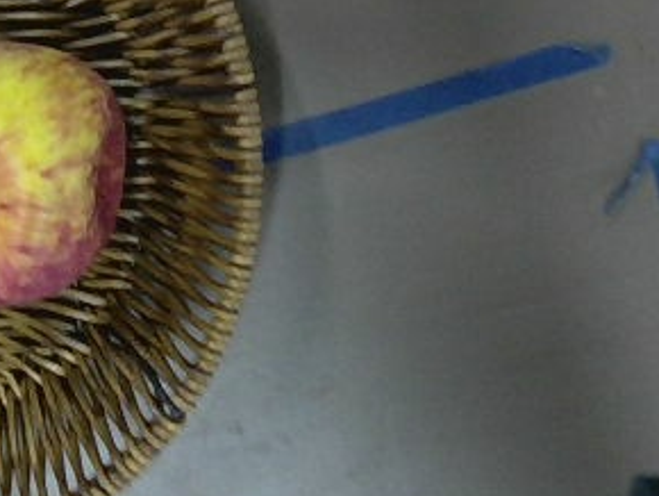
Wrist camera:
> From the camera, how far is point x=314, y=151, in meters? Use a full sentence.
Point x=314, y=151 appears at a camera distance of 0.326m.
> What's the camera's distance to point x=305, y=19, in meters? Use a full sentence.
Along the camera's viewing axis, point x=305, y=19 is 0.315m out.
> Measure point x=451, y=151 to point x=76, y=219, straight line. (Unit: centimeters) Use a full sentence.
The segment joining point x=451, y=151 and point x=76, y=219 has a length of 12.3cm.
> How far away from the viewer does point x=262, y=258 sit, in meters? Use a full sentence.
Point x=262, y=258 is at a depth of 0.333m.
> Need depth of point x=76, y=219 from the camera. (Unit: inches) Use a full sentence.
The camera is separated from point x=76, y=219 by 10.3in.
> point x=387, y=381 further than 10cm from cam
Yep
